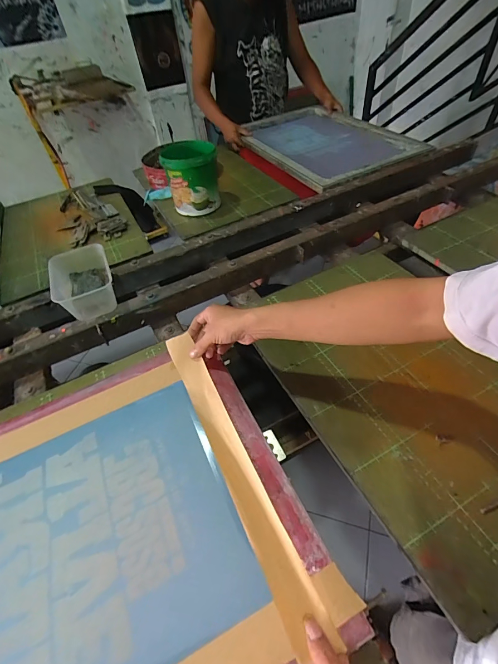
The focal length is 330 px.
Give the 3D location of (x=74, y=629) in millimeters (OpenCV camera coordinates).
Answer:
(-193, 328, 363)

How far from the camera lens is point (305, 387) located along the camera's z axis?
575mm

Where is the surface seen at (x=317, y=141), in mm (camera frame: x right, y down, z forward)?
(264, -735, 1268)

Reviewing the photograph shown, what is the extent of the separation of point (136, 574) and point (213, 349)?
0.33 meters

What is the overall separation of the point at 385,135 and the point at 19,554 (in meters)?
1.57

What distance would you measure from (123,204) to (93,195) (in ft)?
0.52

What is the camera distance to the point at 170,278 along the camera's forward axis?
860 mm

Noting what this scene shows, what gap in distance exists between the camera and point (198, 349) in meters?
0.56

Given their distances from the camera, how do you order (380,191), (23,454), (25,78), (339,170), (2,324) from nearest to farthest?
(23,454) < (2,324) < (380,191) < (339,170) < (25,78)

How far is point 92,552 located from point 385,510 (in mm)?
381

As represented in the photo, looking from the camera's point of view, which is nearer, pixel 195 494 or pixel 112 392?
pixel 195 494

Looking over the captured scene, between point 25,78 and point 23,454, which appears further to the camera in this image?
point 25,78

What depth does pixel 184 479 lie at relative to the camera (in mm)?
455

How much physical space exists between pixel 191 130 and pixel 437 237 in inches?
86.54

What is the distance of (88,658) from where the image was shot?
13.62 inches

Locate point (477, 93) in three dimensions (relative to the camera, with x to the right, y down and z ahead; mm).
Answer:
(1077, -1127, 1550)

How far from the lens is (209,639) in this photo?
0.35 metres

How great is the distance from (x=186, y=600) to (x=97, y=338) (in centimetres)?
49.8

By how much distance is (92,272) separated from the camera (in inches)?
28.70

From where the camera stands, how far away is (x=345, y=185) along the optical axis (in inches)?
37.96

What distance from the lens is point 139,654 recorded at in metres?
0.34

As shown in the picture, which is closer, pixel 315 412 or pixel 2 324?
pixel 315 412

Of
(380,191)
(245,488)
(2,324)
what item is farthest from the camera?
(380,191)
